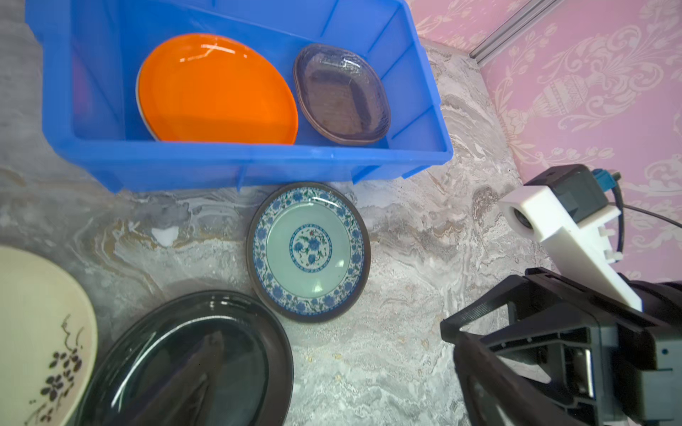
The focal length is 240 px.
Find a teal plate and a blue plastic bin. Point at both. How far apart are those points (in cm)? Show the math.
Teal plate: pixel (309, 238), depth ≈ 28.8 cm
Blue plastic bin: pixel (98, 37), depth ≈ 19.3 cm
Difference across the image ≈ 22.8 cm
Depth difference = 28.8 − 19.3 = 9.5 cm
Distance = √(difference across the image² + depth difference²) = √(22.8² + 9.5²) = 24.7 cm
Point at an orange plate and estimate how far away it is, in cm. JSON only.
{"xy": [214, 93], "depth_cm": 25.9}
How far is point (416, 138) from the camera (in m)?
0.33
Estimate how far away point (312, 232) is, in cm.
29.2
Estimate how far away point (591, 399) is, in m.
0.14
